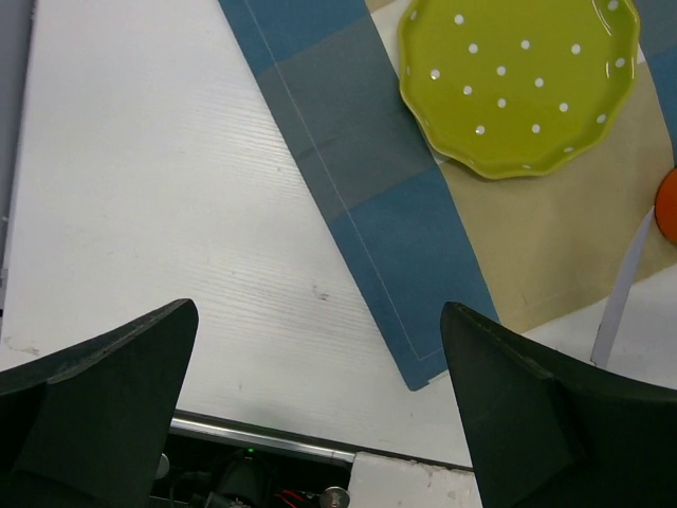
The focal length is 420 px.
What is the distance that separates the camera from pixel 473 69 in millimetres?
342

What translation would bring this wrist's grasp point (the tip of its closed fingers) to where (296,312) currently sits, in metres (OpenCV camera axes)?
(-0.028, 0.030, 0.228)

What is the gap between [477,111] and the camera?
346 millimetres

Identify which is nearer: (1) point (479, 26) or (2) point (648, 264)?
(1) point (479, 26)

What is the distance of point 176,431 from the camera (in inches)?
15.48

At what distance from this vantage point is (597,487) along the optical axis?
6.5 cm

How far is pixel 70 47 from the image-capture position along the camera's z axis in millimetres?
346

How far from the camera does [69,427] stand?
0.078 meters

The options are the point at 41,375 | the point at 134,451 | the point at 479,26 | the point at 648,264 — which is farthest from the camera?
the point at 648,264

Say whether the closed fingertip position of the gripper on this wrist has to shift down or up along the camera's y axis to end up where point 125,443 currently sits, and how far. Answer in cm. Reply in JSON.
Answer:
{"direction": "down", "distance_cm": 2.7}

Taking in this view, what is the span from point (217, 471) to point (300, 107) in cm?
32.9

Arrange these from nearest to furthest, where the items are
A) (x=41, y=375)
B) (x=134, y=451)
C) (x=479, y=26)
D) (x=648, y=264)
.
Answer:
1. (x=41, y=375)
2. (x=134, y=451)
3. (x=479, y=26)
4. (x=648, y=264)

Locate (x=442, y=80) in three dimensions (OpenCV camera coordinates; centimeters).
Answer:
(9.1, -15.0, 34.2)

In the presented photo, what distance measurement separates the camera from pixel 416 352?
0.382 m

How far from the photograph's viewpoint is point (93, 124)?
0.354 meters

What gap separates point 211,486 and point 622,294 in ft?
1.326

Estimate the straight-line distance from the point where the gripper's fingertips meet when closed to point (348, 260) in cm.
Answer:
22.2

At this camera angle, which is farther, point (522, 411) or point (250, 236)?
point (250, 236)

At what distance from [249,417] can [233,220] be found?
0.187m

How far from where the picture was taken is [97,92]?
35.1 centimetres

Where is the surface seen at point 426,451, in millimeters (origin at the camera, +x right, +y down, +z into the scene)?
(90, 185, 399)

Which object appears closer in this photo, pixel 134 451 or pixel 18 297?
pixel 134 451

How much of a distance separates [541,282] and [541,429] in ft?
1.084

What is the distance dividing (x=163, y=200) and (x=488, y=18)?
0.314 meters

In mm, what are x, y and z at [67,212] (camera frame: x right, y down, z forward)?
(-238, -43, 365)

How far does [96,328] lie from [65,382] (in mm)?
349

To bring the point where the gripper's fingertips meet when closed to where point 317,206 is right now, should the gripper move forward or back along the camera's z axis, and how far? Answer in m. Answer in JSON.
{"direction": "forward", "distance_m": 0.213}
